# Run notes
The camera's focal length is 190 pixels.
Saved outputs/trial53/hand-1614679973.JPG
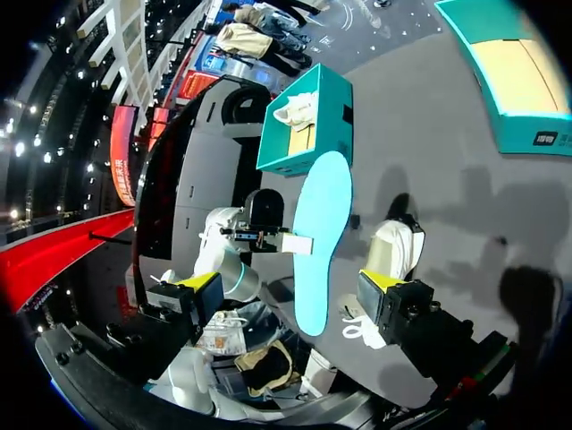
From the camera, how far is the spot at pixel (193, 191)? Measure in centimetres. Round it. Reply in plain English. Depth: 231cm.
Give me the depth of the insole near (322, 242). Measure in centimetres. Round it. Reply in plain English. Roughly 23cm from the viewpoint.
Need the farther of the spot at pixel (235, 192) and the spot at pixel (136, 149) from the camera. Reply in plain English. The spot at pixel (136, 149) is deeper.
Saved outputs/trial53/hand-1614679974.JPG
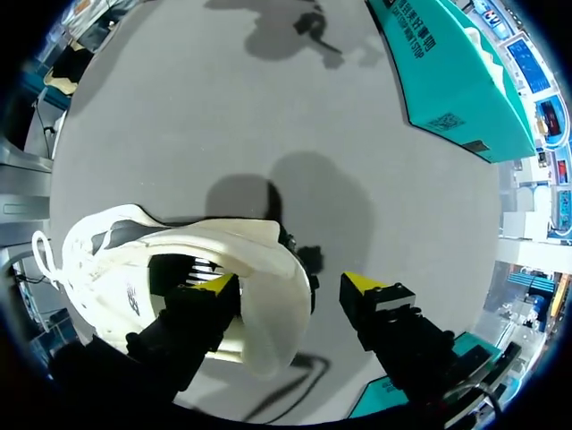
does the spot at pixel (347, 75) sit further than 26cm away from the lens no
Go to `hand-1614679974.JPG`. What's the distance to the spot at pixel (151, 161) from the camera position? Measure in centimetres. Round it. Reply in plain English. It's about 16cm away.
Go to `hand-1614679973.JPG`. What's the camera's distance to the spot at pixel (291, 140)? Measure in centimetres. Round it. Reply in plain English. Roughly 80cm.
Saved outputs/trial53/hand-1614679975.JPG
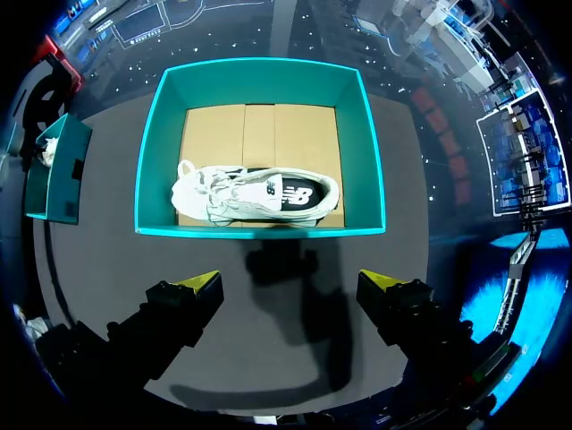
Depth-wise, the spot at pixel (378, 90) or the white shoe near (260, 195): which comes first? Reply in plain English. The white shoe near (260, 195), it seems.
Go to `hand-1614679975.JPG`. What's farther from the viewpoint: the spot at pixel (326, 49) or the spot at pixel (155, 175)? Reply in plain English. The spot at pixel (326, 49).
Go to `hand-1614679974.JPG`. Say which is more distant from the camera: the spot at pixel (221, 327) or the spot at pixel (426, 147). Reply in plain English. The spot at pixel (426, 147) sits farther back.
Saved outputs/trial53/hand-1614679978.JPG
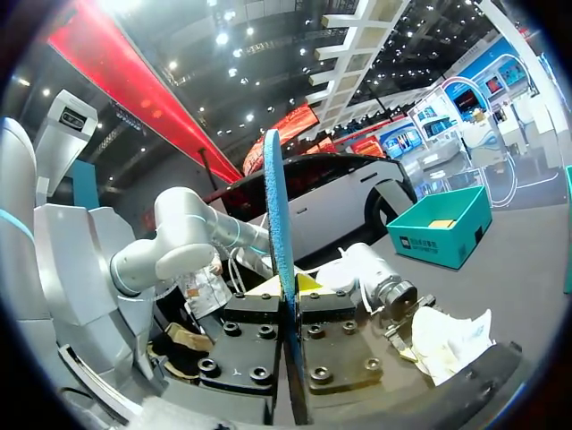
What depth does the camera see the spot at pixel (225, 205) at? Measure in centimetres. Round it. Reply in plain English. That's 273cm.
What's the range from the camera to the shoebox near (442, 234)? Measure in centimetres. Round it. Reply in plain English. Depth: 40cm.
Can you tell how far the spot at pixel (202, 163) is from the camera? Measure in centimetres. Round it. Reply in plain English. 589cm, roughly.
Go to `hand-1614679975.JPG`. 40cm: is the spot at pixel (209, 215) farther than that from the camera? no
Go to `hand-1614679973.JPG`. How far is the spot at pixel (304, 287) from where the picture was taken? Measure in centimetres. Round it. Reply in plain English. It's 25cm away.
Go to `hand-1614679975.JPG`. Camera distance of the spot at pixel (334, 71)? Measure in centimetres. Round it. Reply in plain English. Somewhere near 28cm.
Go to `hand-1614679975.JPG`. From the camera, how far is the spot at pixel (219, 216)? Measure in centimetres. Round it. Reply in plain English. Roughly 29cm from the viewpoint.
